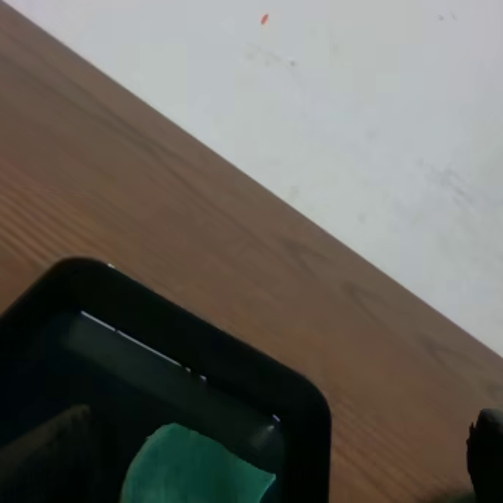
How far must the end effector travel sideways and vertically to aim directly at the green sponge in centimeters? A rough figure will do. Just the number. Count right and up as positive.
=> (-4, -12)
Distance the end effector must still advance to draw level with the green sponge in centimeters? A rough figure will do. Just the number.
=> 8
